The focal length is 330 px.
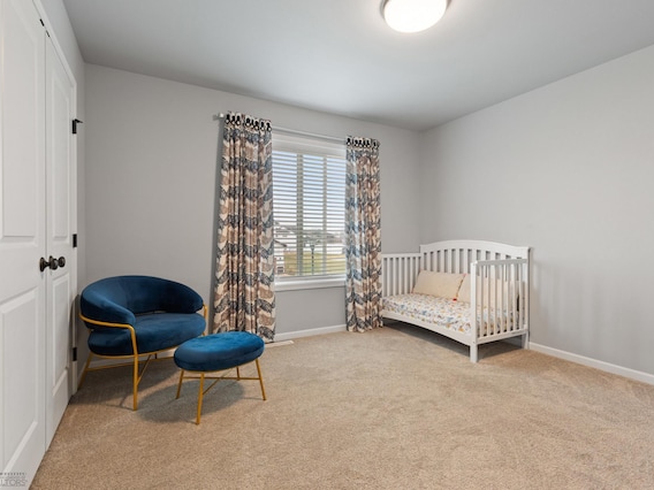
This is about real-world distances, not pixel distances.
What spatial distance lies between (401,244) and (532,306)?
5.35 feet

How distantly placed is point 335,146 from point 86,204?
2.52 m

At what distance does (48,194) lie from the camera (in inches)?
67.5

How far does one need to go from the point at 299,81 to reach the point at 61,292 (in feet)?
8.10

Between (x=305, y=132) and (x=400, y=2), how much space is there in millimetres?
1842

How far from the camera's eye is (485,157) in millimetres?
3706

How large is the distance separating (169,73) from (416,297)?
3377 mm

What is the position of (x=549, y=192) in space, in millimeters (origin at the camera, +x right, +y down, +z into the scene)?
(2087, -491, 3114)

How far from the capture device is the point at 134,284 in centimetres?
268

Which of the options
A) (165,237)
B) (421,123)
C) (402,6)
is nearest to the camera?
(402,6)

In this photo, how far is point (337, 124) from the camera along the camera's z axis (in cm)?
391

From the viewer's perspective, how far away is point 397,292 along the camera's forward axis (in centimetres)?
424

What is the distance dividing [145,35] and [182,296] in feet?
6.43

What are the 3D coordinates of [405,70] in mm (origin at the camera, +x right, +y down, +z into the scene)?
(682, -1507, 2873)

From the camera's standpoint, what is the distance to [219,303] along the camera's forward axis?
3100 mm

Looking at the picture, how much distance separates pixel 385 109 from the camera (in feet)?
12.3

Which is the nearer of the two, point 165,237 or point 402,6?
point 402,6

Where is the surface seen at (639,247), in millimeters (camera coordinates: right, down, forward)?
(2387, 22, 2538)

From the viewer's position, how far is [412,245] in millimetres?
4468

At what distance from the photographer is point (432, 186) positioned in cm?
435

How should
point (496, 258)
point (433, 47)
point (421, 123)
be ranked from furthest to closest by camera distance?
point (421, 123)
point (496, 258)
point (433, 47)
